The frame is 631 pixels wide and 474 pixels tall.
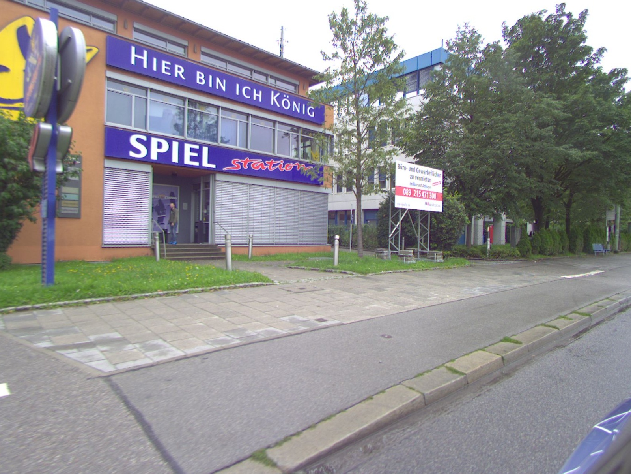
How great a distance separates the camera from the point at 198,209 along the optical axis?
1823cm

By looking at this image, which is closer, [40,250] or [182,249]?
[40,250]

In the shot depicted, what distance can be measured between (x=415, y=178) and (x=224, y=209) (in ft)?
27.0

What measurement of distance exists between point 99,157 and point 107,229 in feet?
8.13

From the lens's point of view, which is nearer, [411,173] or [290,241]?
[411,173]

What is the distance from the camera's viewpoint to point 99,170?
13.5 meters

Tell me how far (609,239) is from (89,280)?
33485 millimetres

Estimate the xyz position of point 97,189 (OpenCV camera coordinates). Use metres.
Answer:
(-7.76, -1.62, 13.44)

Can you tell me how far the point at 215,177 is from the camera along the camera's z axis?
16774mm

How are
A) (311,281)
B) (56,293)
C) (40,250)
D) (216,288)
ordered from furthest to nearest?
(40,250) → (311,281) → (216,288) → (56,293)

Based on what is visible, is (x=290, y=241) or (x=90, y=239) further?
(x=290, y=241)

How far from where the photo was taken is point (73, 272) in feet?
26.6

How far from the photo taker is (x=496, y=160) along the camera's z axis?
59.3ft

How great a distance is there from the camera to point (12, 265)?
10.1m

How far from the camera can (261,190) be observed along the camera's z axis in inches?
728

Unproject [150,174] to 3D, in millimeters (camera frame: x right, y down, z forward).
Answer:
(-7292, -2633, 16865)

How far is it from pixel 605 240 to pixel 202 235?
2763cm

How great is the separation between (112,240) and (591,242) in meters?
28.1

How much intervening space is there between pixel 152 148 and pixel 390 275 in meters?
10.1

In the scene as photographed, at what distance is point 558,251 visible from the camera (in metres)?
21.9

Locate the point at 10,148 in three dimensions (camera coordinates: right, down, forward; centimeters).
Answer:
(-717, -199, 878)

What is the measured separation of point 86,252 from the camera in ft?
43.6

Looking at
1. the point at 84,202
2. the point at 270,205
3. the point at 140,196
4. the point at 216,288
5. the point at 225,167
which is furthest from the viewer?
the point at 270,205
